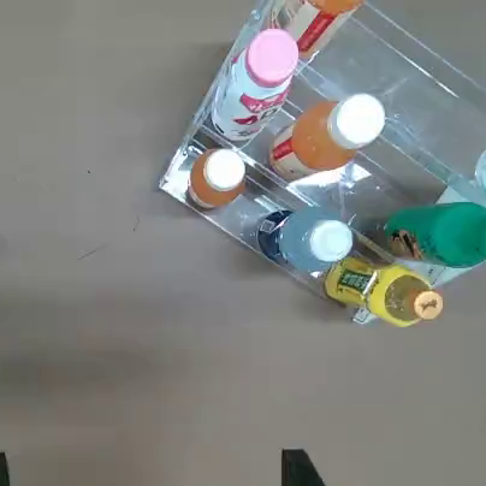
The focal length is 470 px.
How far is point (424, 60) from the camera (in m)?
0.45
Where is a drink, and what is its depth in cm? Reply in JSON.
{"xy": [324, 138], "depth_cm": 39.0}
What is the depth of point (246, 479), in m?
0.71
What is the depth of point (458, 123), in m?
0.47
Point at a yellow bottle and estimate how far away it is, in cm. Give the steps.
Position in the image: (396, 294)
Edges: (374, 315), (396, 265)
Size in the image = sqrt((396 - 374)**2 + (315 - 265)**2) = 55 px
Real size ~ 6.0 cm
Distance from the camera = focal length * real size / size in the image = 470 * 6.0 / 55 = 51.3 cm
